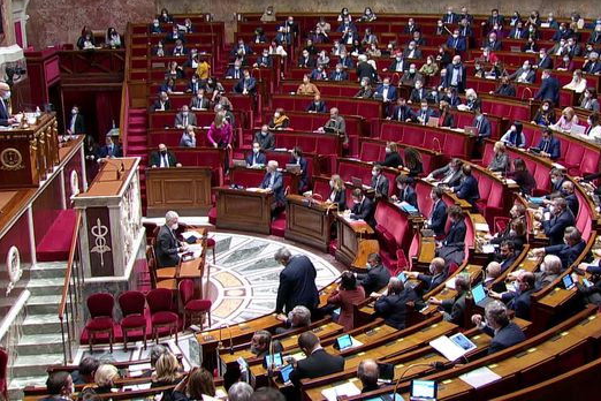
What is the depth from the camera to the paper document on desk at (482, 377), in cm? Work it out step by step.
Opposite edges: (459, 378), (501, 376)
Physical span parallel to the image plane ≈ 25.1 cm
Span in pixels = √((501 - 459)² + (378 - 376)²) = 42 px
Focal length ≈ 870 px
Depth = focal length × physical span / span in pixels = 870 × 25.1 / 42 = 519.9 cm
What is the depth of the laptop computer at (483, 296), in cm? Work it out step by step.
Opposite edges: (473, 286), (487, 305)
Physical span parallel to the image plane ≈ 17.9 cm
Span in pixels = √((487 - 473)² + (305 - 286)²) = 24 px
Depth = focal length × physical span / span in pixels = 870 × 17.9 / 24 = 648.9 cm
